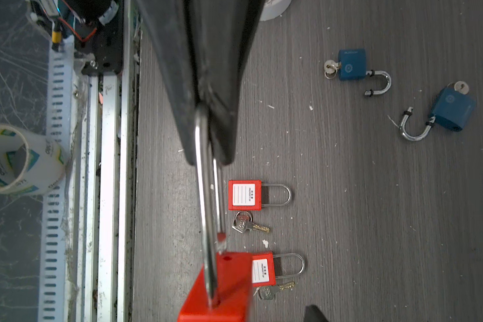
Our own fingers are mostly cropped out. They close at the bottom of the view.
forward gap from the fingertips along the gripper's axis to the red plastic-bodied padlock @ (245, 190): 8.1 in
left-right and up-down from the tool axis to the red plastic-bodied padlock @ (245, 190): left 0.4 in; down 1.9 in
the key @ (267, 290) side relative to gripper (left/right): right
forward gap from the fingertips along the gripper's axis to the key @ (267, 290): 6.0 in
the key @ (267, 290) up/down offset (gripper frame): down 6.7 in
